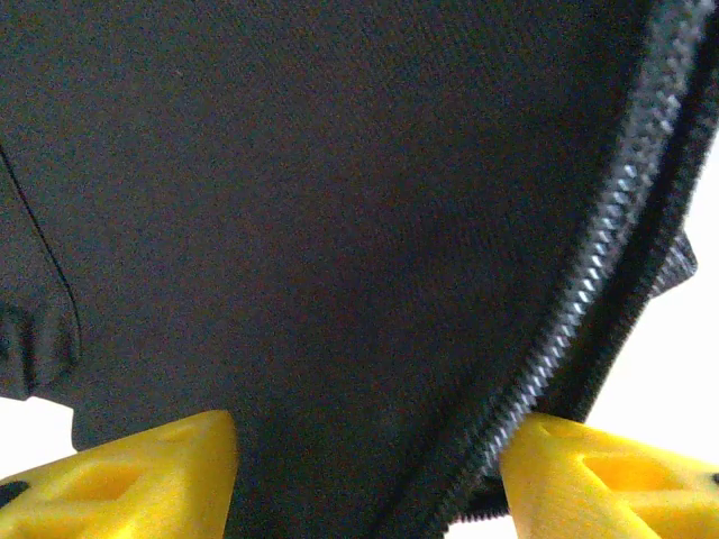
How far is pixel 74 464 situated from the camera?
69 mm

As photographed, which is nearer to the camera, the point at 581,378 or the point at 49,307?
the point at 581,378

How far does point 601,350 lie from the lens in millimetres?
82

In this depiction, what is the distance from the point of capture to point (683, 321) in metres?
0.12

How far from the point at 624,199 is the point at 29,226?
0.18m

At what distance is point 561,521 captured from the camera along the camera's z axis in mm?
66

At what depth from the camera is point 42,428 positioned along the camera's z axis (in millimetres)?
308

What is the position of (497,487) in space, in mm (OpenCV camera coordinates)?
(30, 49, 97)

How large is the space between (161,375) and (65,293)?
0.176 ft

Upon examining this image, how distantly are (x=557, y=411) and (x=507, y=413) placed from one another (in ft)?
0.06

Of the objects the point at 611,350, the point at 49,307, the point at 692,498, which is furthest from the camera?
the point at 49,307

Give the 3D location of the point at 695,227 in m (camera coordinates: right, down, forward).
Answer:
(0.084, -0.010, 0.109)

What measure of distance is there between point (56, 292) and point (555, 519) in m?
0.18

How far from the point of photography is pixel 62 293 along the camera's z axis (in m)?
0.17

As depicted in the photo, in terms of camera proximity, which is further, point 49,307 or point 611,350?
point 49,307

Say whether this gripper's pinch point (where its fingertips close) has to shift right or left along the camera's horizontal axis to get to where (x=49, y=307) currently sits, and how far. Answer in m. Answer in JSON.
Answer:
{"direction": "left", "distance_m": 0.126}

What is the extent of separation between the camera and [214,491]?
0.268ft

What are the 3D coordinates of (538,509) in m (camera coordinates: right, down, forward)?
(0.031, 0.041, 0.075)

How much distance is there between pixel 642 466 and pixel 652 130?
5.2 cm

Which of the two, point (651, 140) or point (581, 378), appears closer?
point (651, 140)

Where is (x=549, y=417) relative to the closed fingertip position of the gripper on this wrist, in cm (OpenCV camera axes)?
(3.5, -0.6, -1.0)

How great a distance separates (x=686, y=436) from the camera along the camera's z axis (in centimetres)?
13.9

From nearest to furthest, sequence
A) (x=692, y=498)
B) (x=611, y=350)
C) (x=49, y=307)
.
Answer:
(x=692, y=498) → (x=611, y=350) → (x=49, y=307)

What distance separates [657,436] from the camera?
14.3 cm

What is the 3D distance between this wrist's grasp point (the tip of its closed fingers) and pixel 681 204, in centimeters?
7.1

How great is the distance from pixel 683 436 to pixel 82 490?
0.538 ft
